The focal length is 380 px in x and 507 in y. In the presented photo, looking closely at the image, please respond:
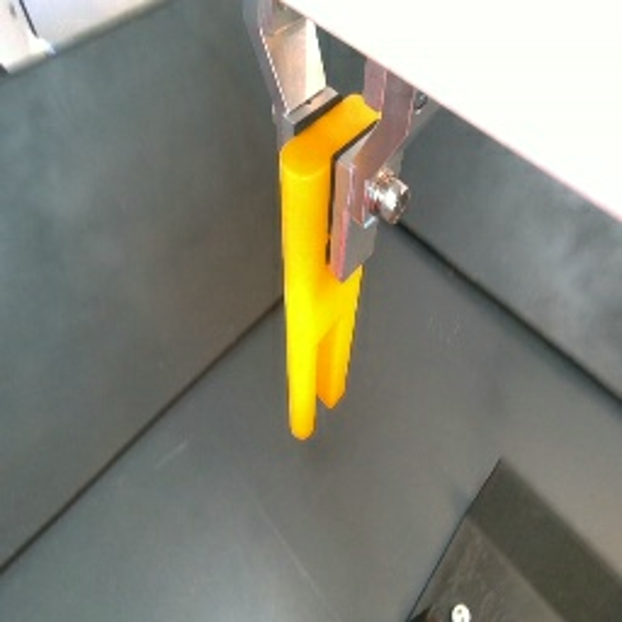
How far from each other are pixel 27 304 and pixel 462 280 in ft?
1.212

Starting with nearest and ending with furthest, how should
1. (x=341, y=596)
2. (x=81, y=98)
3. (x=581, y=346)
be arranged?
(x=341, y=596), (x=81, y=98), (x=581, y=346)

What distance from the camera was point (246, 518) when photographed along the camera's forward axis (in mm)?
279

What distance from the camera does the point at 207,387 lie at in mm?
330

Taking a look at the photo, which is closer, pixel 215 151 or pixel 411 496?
pixel 411 496

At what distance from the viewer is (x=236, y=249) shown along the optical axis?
339 millimetres

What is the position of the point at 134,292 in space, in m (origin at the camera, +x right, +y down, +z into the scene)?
(-0.133, -0.012, 0.298)

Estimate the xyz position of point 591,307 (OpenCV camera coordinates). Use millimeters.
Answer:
(241, -4, 315)

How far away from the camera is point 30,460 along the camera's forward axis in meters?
0.267

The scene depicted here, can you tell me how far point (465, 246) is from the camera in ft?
1.211

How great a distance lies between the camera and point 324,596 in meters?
0.255

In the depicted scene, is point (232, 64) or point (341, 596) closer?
point (341, 596)

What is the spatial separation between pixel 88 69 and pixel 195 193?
99 millimetres

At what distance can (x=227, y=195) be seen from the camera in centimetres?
33.4

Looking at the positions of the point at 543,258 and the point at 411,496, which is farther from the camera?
the point at 543,258

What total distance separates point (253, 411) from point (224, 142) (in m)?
0.176

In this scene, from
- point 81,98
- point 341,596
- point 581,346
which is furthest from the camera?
point 581,346

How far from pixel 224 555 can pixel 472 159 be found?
1.119 feet

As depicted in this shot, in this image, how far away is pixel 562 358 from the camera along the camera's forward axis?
0.334 m

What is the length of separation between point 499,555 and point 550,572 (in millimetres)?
29

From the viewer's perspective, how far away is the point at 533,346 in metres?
0.341

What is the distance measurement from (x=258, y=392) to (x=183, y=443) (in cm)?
6.8

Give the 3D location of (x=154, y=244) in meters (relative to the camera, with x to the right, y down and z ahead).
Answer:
(-0.120, -0.042, 0.305)
